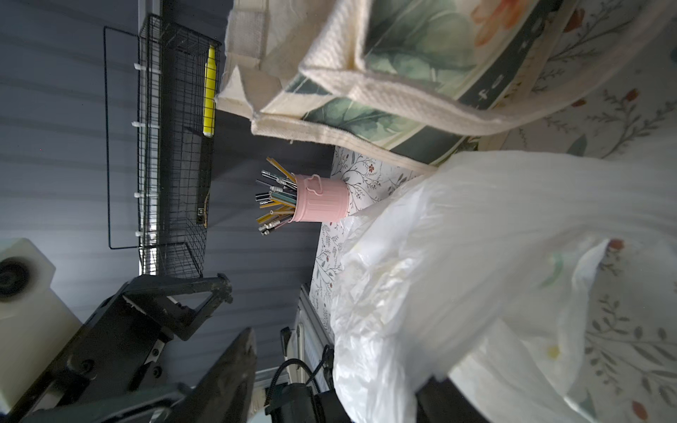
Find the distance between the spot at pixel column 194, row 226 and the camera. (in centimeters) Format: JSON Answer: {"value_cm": 52.5}
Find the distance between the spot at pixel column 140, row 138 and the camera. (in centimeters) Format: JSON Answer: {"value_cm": 44.2}
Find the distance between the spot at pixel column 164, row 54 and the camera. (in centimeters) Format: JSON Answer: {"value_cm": 42.1}
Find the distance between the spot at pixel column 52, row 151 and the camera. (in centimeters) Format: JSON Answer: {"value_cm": 40.8}
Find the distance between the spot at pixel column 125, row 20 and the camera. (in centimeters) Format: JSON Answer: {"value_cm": 39.9}
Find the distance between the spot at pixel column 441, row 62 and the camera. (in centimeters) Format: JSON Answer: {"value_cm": 12.2}
